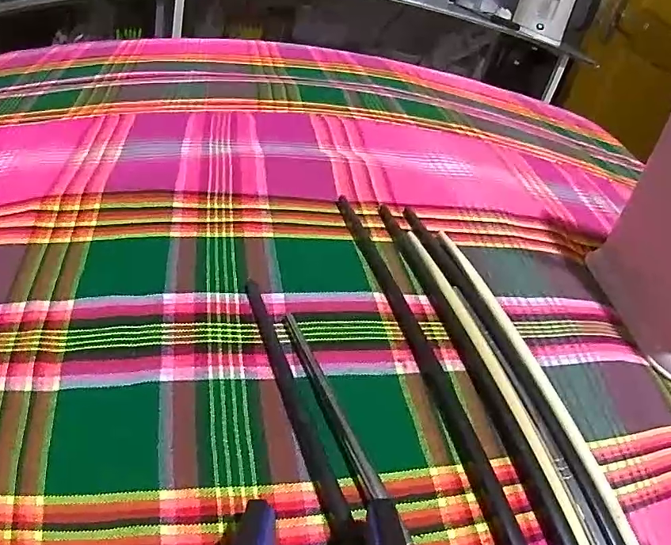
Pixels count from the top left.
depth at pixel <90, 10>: 95 cm.
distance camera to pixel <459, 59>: 148 cm.
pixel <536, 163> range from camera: 36 cm.
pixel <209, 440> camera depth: 13 cm.
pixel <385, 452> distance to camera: 14 cm.
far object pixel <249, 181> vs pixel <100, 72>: Pixel <100, 72>.
